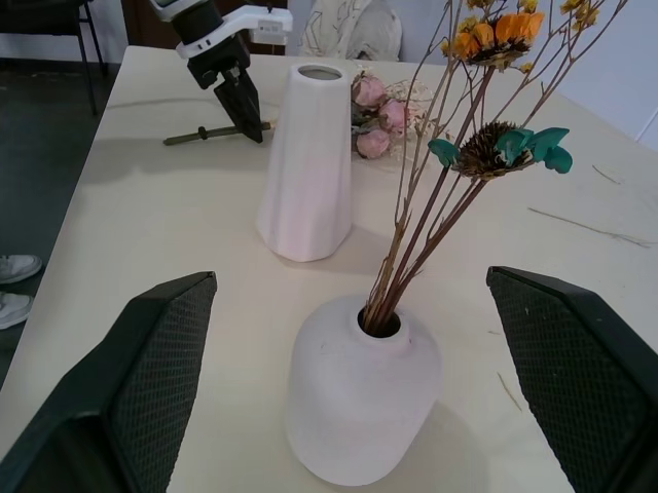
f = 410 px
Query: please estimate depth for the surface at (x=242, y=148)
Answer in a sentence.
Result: The scene depth at the surface at (x=242, y=148) is 47.0 centimeters.
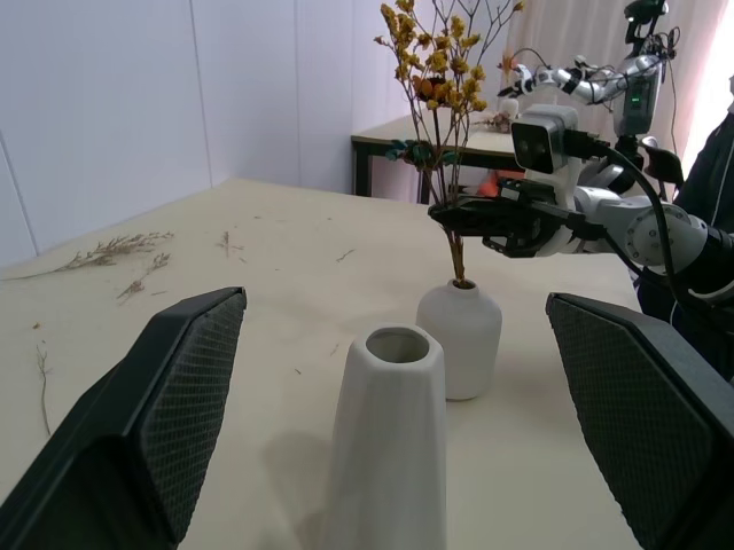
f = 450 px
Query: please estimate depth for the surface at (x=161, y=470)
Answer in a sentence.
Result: The scene depth at the surface at (x=161, y=470) is 6.3 centimeters.
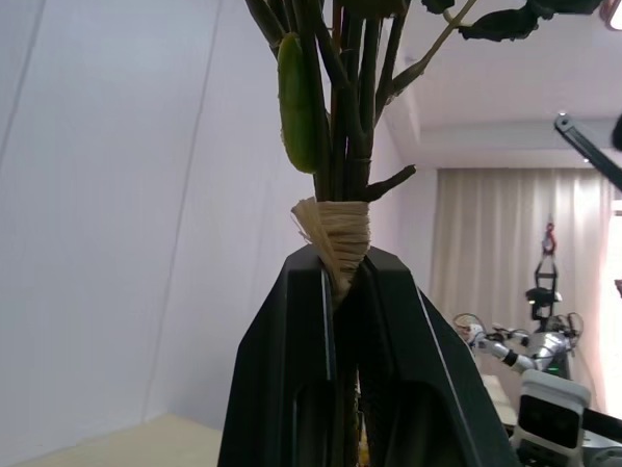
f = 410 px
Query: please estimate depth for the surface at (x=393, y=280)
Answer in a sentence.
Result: The scene depth at the surface at (x=393, y=280) is 7.4 centimeters.
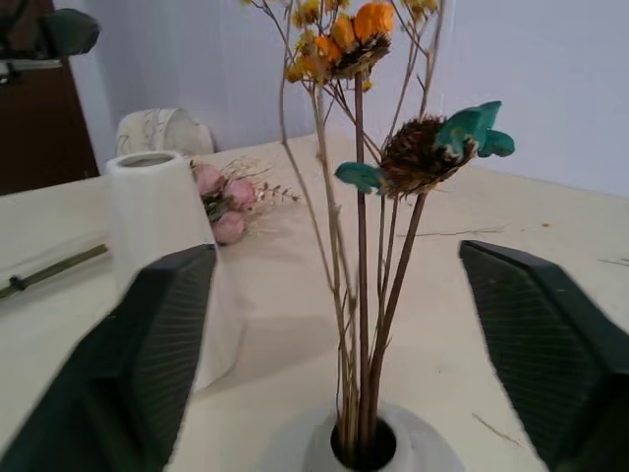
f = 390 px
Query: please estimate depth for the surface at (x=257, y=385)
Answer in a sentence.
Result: The scene depth at the surface at (x=257, y=385) is 24.7 centimeters.
